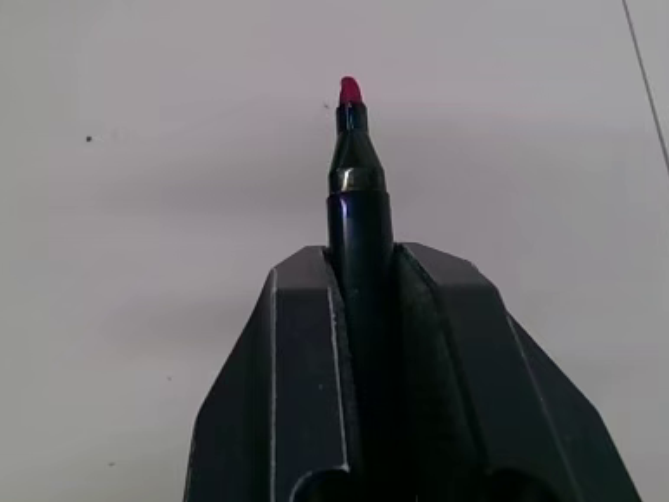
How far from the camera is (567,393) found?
68 mm

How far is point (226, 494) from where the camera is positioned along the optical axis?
61 millimetres

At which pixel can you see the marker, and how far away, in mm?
(349, 191), 96 mm

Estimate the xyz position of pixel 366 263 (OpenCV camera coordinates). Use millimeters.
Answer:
(4, 2, 91)

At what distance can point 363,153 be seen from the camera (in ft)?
0.331

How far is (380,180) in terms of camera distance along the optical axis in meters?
0.098

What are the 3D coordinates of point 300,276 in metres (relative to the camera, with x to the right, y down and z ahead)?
(-0.004, 0.003, 0.085)

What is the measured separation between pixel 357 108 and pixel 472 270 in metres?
0.043

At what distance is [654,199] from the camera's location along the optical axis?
260mm

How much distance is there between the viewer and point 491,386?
0.214 ft

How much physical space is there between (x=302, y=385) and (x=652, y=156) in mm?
241

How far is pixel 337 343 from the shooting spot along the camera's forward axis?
0.071 meters

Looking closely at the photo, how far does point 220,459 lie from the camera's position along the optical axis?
0.207ft
